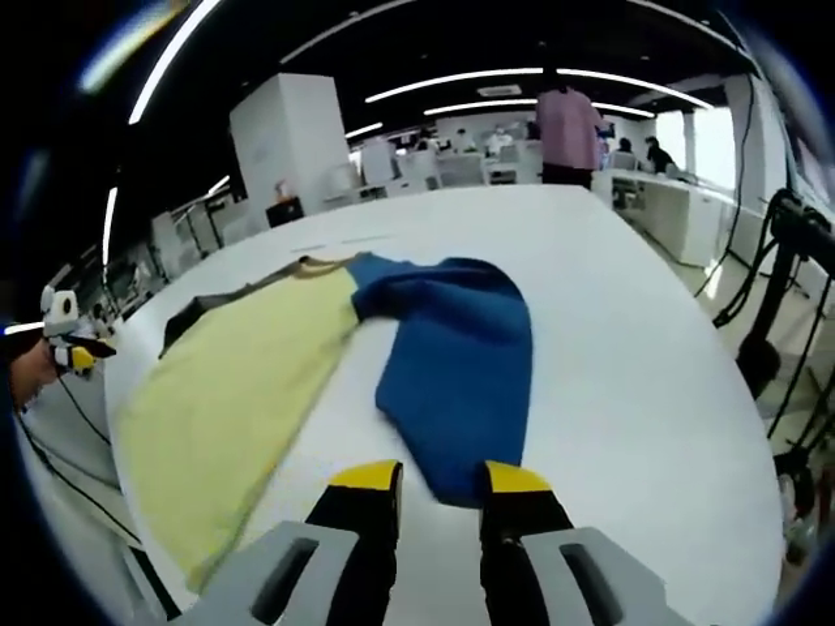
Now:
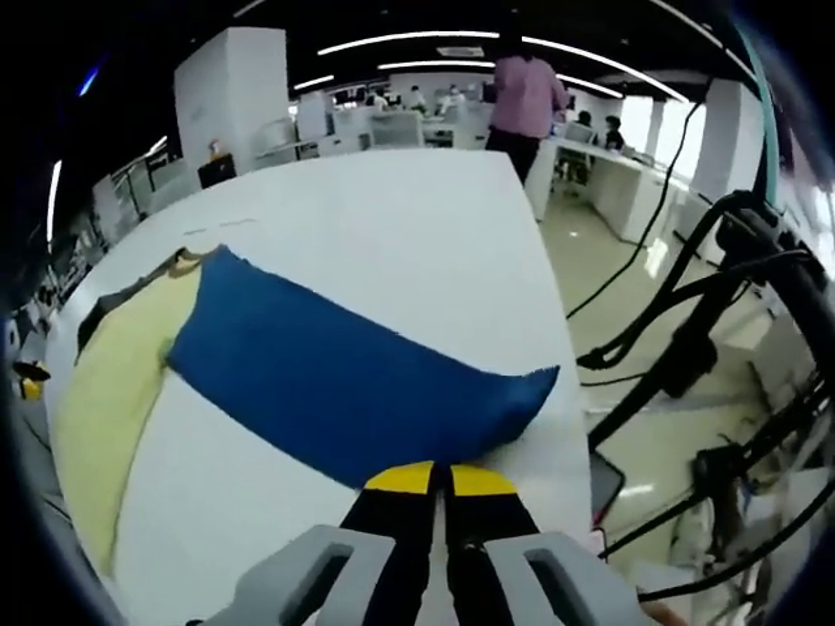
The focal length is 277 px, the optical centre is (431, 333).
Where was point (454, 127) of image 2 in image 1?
[515, 166]
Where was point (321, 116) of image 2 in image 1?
[386, 160]
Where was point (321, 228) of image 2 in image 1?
[470, 241]
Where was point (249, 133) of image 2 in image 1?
[315, 176]
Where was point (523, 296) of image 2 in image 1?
[662, 283]
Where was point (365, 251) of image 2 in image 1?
[530, 255]
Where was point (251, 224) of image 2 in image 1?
[380, 240]
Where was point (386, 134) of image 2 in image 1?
[453, 176]
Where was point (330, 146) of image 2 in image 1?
[398, 189]
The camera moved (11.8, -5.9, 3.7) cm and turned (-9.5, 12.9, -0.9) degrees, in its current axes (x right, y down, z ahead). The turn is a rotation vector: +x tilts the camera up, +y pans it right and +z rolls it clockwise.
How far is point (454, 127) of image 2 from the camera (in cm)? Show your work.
Match in image 1: (515, 166)
Lens distortion: too large to triangulate
Depth ≈ 166.4 cm
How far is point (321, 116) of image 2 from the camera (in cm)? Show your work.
Match in image 1: (386, 160)
Lens distortion: too large to triangulate
Depth ≈ 171.7 cm
